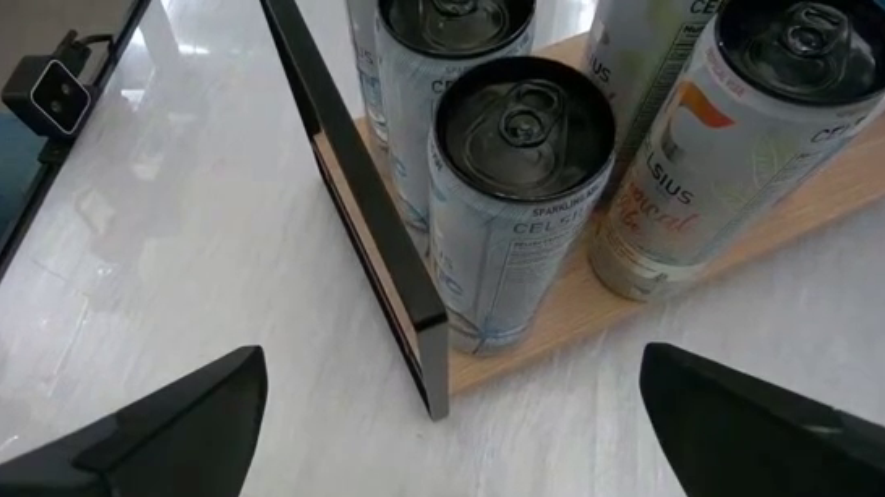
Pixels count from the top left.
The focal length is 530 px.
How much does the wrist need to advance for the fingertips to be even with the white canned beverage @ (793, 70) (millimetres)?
It's 81 mm.
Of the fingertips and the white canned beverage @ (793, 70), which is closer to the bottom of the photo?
The fingertips are closer to the bottom edge than the white canned beverage @ (793, 70).
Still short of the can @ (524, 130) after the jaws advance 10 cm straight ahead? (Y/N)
N
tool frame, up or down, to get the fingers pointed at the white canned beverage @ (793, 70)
Move the gripper up.
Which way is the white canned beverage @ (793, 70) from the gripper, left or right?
Pretty sure it's right.
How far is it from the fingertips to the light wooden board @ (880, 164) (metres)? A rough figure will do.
I estimate 0.39 m.
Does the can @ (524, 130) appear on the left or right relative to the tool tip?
Right, as far as I can tell.
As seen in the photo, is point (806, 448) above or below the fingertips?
In the photo, point (806, 448) is below the fingertips.
